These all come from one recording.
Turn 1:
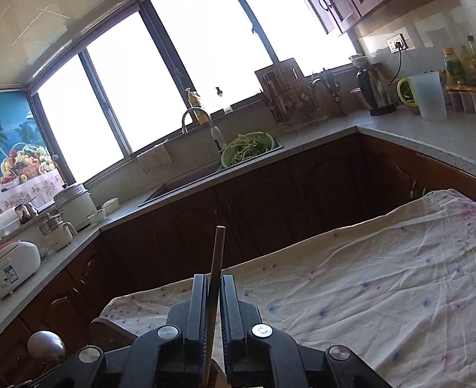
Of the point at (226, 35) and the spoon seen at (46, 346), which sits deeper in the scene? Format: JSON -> {"value": "point at (226, 35)"}
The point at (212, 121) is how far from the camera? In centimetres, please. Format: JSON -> {"value_cm": 152}
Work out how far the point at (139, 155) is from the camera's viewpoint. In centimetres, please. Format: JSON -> {"value_cm": 169}
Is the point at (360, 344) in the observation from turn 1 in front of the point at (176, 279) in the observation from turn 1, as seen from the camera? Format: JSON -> {"value": true}
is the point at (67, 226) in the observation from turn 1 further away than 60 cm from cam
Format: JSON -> {"value": true}
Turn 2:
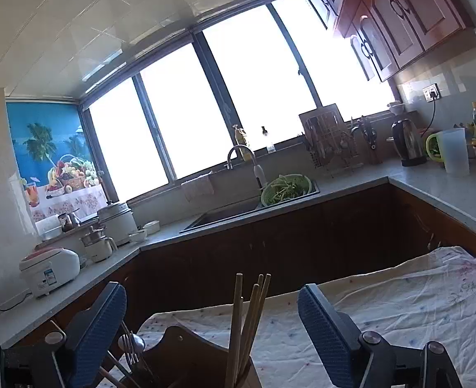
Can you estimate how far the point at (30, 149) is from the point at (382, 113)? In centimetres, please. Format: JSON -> {"value_cm": 264}
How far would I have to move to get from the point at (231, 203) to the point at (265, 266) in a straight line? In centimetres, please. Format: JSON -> {"value_cm": 64}
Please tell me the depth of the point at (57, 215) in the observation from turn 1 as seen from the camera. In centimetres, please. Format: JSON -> {"value_cm": 122}
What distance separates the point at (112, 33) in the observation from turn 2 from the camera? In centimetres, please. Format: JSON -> {"value_cm": 143}
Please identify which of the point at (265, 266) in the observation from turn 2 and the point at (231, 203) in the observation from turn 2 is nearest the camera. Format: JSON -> {"value": "point at (265, 266) in the observation from turn 2"}
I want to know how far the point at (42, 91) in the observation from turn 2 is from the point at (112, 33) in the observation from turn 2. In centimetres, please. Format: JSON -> {"value_cm": 85}
